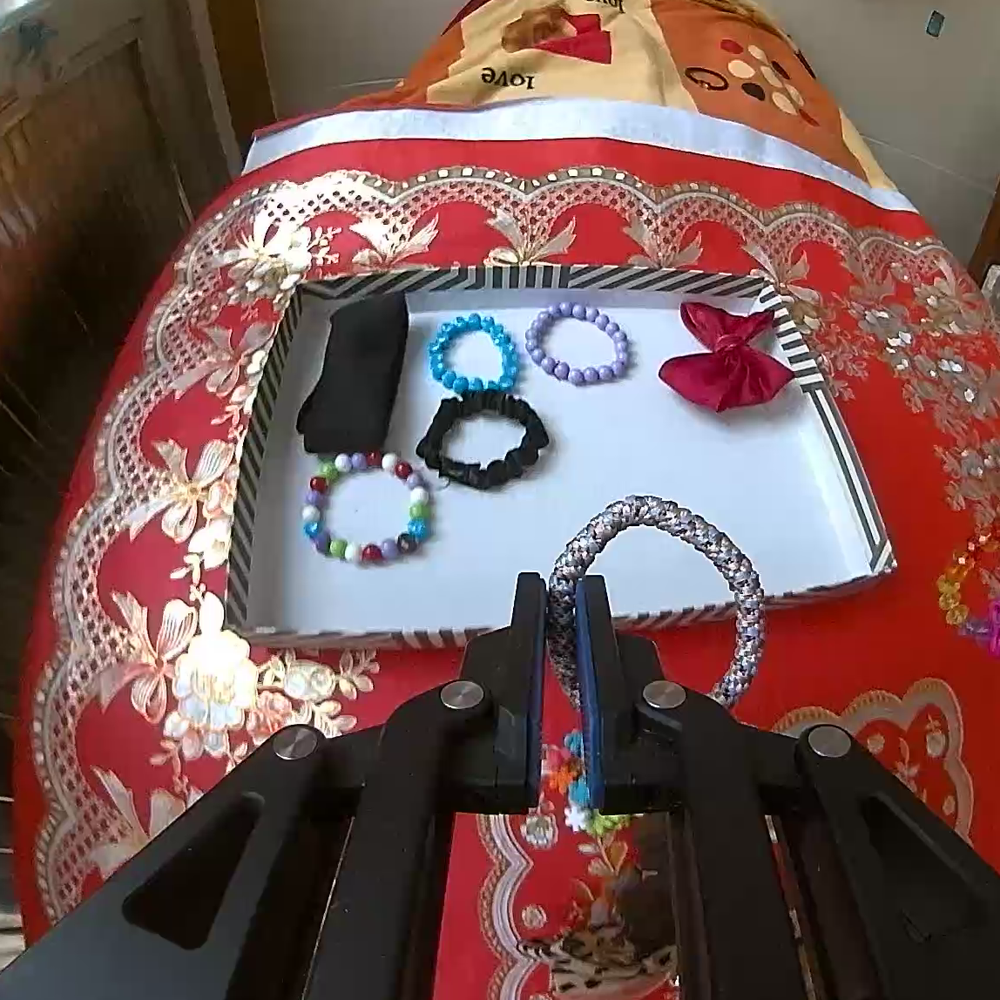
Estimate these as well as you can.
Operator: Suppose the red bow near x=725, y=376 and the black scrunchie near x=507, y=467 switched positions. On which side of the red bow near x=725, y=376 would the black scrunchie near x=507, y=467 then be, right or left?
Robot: right
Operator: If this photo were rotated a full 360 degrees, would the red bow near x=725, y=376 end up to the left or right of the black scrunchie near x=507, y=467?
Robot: right
